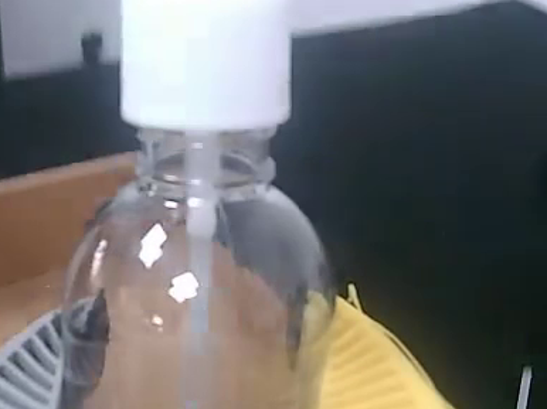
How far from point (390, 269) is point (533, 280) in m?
0.073

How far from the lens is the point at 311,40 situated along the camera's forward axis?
0.575 m

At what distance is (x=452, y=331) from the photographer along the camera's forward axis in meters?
0.312

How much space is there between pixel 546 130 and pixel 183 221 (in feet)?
1.492

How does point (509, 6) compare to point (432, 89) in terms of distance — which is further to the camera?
point (509, 6)

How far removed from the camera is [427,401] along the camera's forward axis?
97 millimetres

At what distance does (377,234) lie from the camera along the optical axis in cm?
36.5

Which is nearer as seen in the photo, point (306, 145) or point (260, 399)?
point (260, 399)

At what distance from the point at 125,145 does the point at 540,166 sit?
272 millimetres

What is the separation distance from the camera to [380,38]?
0.596m

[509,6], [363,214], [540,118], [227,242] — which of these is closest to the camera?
[227,242]

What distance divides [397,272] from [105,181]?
0.155 metres

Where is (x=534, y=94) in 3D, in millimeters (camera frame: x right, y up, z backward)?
(204, 87, -538)

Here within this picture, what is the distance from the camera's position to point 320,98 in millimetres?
486

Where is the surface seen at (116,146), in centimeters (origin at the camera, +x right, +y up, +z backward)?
(-10.2, 3.8, -41.2)

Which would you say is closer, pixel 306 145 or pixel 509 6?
pixel 306 145

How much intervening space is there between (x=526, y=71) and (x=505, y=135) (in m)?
0.127

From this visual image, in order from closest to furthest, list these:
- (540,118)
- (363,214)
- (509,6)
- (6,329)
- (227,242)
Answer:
1. (227,242)
2. (6,329)
3. (363,214)
4. (540,118)
5. (509,6)

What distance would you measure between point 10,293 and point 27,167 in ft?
0.394

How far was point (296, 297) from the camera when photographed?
9.5 centimetres

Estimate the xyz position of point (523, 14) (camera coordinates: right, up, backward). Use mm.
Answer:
(253, 195, -695)

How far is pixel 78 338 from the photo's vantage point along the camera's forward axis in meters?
0.094

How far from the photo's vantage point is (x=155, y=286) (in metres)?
0.088
